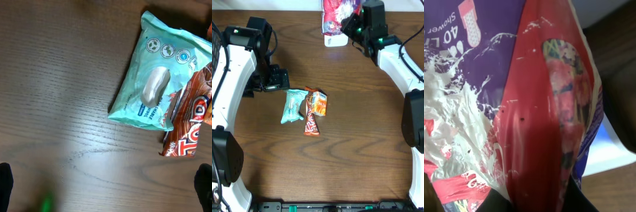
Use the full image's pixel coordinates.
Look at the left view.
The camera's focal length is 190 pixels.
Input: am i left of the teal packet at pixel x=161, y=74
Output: yes
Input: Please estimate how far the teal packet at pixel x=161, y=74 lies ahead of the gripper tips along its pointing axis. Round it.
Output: 4 inches
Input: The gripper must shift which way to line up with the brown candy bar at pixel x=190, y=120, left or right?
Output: right
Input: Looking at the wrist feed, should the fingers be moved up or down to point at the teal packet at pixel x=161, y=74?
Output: up
